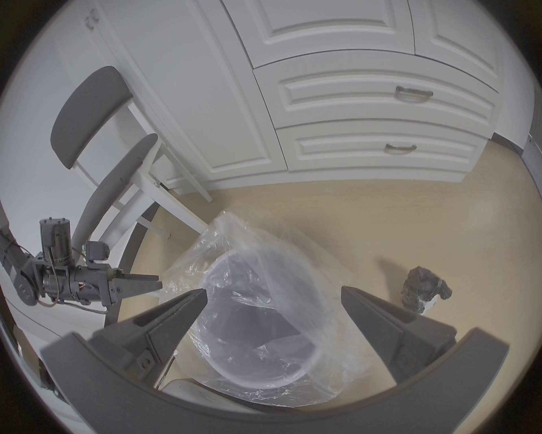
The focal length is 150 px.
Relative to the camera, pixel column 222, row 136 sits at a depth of 465 millimeters.
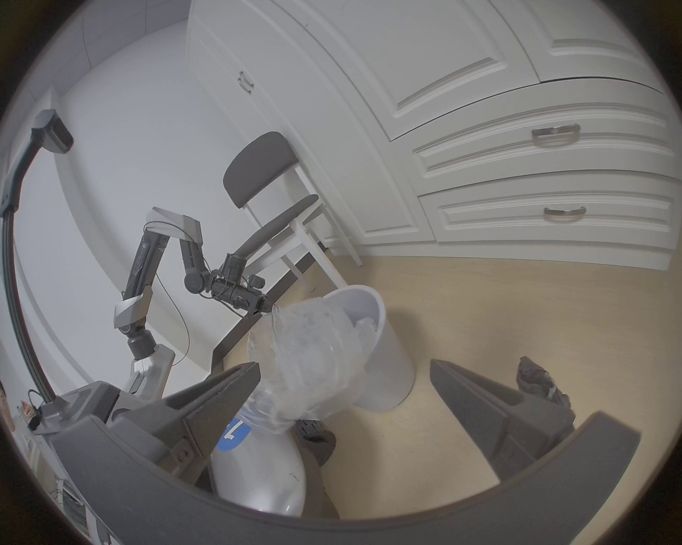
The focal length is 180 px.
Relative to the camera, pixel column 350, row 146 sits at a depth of 538 millimeters.
